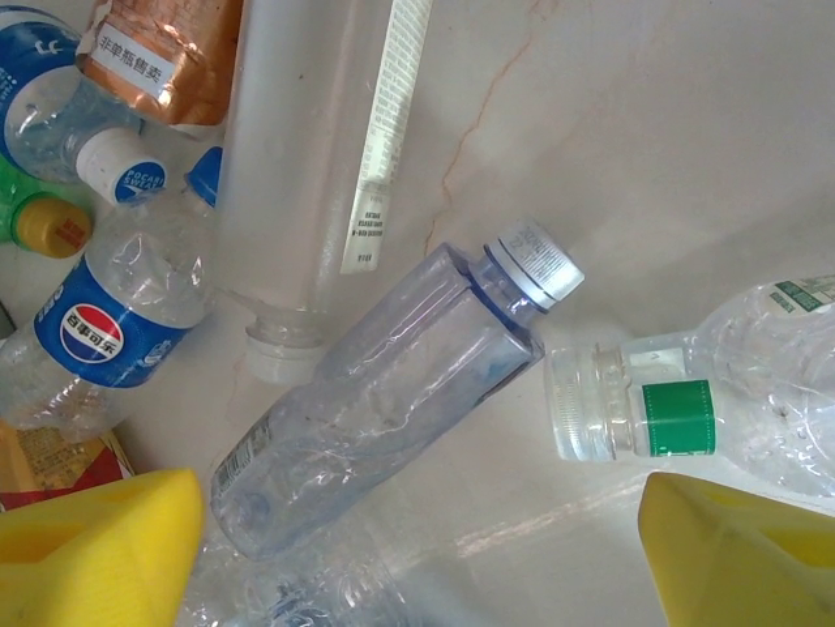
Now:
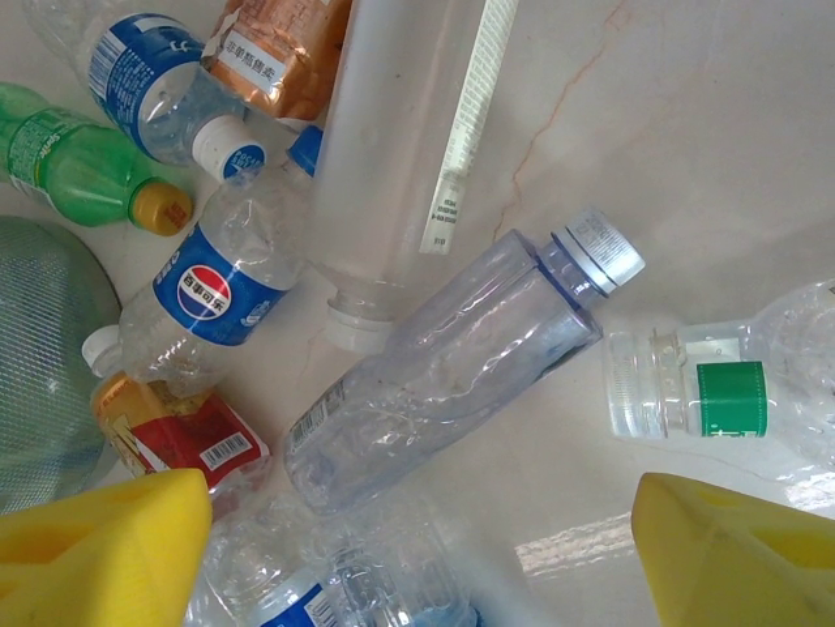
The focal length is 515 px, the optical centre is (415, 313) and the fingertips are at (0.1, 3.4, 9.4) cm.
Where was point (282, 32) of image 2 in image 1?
[166, 25]
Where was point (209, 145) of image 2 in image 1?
[94, 165]
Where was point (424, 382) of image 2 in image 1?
[356, 417]
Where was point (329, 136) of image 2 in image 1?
[231, 147]
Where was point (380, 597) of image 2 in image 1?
out of view
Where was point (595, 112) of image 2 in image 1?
[525, 109]
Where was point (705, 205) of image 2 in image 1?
[642, 207]
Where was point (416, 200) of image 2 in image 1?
[333, 216]
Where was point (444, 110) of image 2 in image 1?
[356, 115]
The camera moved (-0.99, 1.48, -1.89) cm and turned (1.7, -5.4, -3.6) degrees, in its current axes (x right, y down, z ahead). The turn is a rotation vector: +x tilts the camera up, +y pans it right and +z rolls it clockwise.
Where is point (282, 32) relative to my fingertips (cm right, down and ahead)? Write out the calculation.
In image 1: (166, 25)
Lens distortion: small
With the camera's turn undone = (166, 25) rotated by (-1.7, 5.4, 3.6) degrees = (244, 42)
Shift in x = 244 - 282 = -38 px
Pixels from centre = 244 - 415 = -171 px
Depth = (focal length * move right - pixels from centre * move ahead) / shift = (515 * (-0.99) - (-171) * (-1.89)) / (-38) = (-509.85 - 323.19) / (-38) = -833.04 / (-38) = 21.9 cm
Right of the camera ≈ -5.7 cm
Down from the camera ≈ -12.1 cm
Offset = (right, down, depth) - fingertips = (-5.7, -12.1, 21.9) - (0.1, 3.4, 9.4) = (-5.8, -15.5, 12.5) cm
Between the fingers? no
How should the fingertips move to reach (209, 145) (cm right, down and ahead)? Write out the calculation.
In image 1: (94, 165)
Lens distortion: small
With the camera's turn undone = (94, 165) rotated by (-1.7, 5.4, 3.6) degrees = (169, 171)
Shift in x = 169 - 209 = -40 px
Pixels from centre = 169 - 415 = -246 px
Depth = (focal length * move right - pixels from centre * move ahead) / shift = (515 * (-0.99) - (-246) * (-1.89)) / (-40) = (-509.85 - 464.94) / (-40) = -974.79 / (-40) = 24.4 cm
Right of the camera = (x - centre x) * depth / focal length = (209 - 415) * 24.4 / 515 = -9.8 cm
Down from the camera = (y - centre y) * depth / focal length = (145 - 313) * 24.4 / 515 = -8.0 cm
Offset = (right, down, depth) - fingertips = (-9.8, -8.0, 24.4) - (0.1, 3.4, 9.4) = (-9.9, -11.4, 15.0) cm
Between the fingers? no
